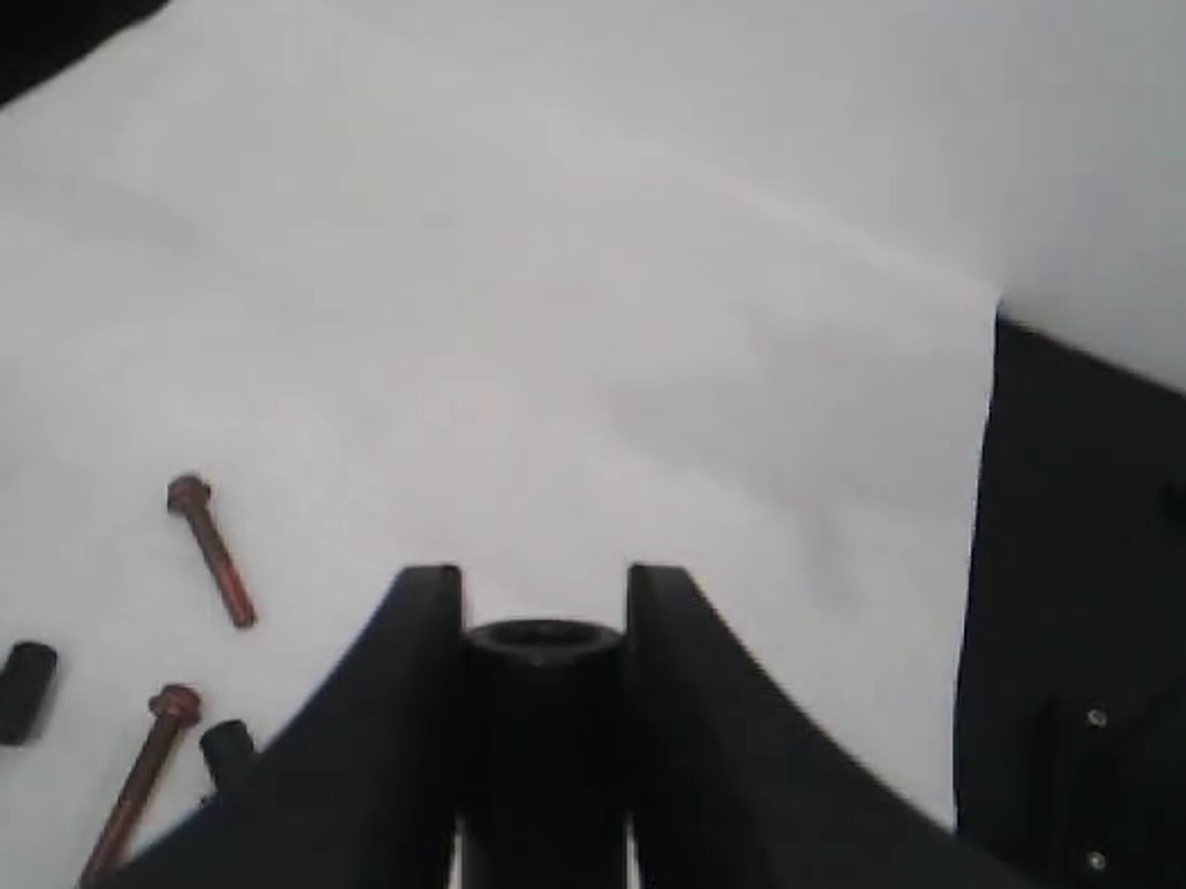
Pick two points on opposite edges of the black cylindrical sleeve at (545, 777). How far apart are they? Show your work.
Real size ≈ 1.6 cm
Endpoints: (465, 777), (625, 777)
Apparent size = 625 − 465 = 160 px
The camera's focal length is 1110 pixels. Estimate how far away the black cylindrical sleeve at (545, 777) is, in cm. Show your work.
Depth = focal length × real size / apparent size = 1110 × 1.6 / 160 = 11.1 cm
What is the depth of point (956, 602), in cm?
55.0
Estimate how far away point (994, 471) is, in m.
0.624
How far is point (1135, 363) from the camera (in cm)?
71.9
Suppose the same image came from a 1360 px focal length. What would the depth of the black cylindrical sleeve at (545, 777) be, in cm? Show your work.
Depth = focal length × real size / apparent size = 1360 × 1.6 / 160 = 13.6 cm
